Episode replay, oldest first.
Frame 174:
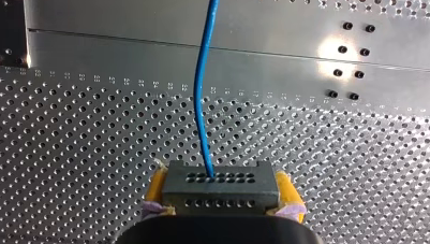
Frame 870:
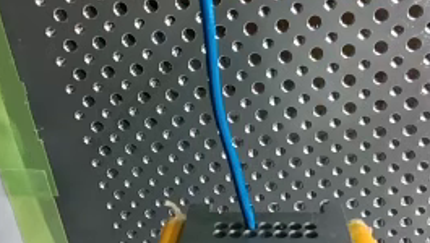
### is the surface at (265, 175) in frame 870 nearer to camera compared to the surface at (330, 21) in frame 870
nope

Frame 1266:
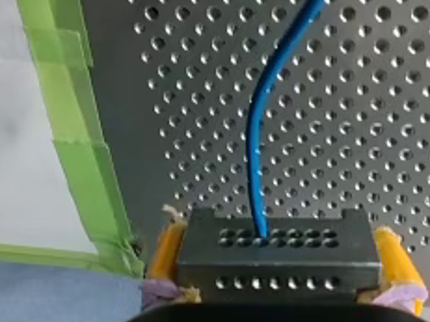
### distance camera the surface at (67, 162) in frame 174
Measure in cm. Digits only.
47.9

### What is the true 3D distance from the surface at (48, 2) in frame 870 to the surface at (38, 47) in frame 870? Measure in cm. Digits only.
3.2

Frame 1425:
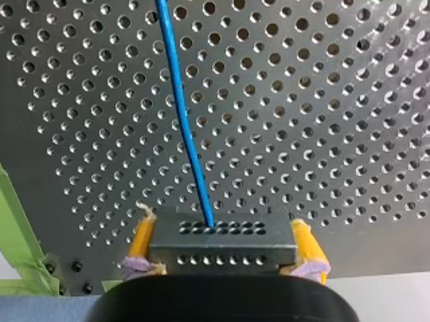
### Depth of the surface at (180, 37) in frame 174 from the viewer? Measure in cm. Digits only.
43.1

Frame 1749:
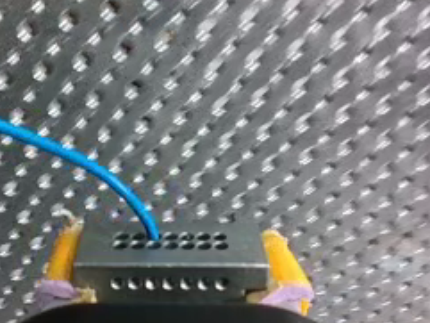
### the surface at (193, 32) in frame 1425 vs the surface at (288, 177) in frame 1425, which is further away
surface at (288, 177) in frame 1425

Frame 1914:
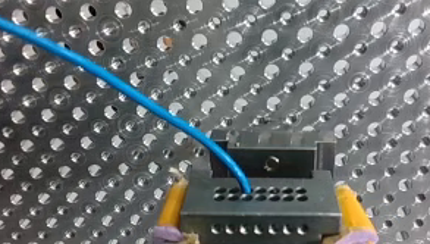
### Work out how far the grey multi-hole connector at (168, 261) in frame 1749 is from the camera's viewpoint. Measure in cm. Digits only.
11.6

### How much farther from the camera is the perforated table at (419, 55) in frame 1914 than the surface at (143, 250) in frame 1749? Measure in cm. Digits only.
11.4

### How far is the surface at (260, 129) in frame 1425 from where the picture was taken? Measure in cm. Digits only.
31.4

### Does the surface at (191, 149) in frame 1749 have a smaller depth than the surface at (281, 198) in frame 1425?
yep

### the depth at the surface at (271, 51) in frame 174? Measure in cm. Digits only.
43.6

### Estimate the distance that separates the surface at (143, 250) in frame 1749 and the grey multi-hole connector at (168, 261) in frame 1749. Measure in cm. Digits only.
0.7

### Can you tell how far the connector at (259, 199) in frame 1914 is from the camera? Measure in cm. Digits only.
12.1

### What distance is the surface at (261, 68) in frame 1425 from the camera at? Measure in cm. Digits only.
29.2

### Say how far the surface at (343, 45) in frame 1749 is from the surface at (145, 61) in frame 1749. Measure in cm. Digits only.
9.3

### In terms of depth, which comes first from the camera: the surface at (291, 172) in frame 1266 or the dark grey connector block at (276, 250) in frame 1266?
dark grey connector block at (276, 250) in frame 1266

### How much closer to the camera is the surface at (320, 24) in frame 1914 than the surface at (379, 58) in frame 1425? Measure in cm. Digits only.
4.9

